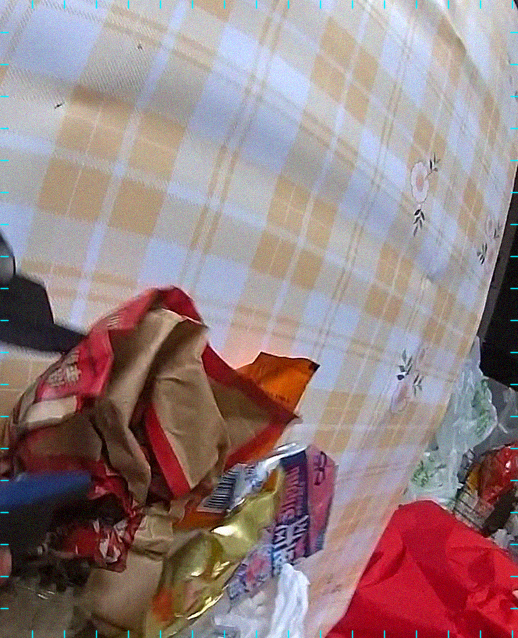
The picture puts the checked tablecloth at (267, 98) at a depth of 18.3 cm.
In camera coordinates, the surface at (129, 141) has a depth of 14.9 cm.
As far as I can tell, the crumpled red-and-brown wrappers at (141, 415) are 12.1 cm from the camera.
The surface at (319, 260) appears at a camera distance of 23.6 cm.
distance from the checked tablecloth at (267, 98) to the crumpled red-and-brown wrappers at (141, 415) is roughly 15.1 cm
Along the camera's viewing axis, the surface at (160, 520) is 12.8 cm out.
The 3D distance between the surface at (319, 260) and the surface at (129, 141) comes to 12.3 cm.
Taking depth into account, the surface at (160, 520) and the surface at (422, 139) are 28.7 cm apart.
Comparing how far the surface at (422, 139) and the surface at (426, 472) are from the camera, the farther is the surface at (426, 472).
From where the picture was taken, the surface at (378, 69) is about 22.7 cm away.
